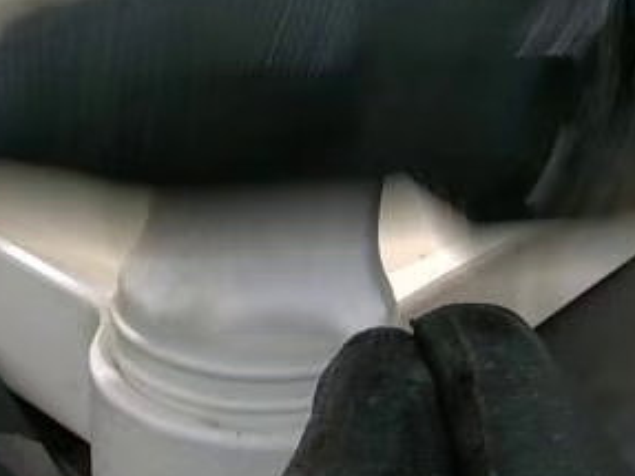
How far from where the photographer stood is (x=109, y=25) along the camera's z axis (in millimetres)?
89

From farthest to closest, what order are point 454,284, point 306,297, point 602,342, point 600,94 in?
point 602,342 → point 454,284 → point 306,297 → point 600,94

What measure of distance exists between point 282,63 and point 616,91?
42 mm

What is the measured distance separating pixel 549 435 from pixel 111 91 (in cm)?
5.3

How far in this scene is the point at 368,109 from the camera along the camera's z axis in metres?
0.094

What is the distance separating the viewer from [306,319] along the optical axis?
137mm

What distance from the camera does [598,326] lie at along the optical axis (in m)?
0.281

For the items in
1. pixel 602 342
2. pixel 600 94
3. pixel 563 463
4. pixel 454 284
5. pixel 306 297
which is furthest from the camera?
pixel 602 342

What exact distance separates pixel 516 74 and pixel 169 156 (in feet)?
0.124

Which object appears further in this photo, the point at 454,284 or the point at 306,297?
the point at 454,284

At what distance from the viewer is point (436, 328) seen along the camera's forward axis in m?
0.092

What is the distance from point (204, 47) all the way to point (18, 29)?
0.019 metres

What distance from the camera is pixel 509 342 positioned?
3.35 inches

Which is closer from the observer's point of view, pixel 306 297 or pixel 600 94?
pixel 600 94

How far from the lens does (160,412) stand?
0.479 feet

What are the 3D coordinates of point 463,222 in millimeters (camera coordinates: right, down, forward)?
(18, -2, 107)

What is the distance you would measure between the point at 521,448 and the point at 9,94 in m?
0.059

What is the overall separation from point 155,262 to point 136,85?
0.183 ft

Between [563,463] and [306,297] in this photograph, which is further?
[306,297]

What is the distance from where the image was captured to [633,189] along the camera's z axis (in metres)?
0.111

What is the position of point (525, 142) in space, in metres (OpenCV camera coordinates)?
(0.023, -0.011, 0.099)

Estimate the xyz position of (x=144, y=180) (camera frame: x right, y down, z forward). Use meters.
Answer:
(-0.018, -0.006, 0.094)

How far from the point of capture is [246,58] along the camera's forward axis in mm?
89
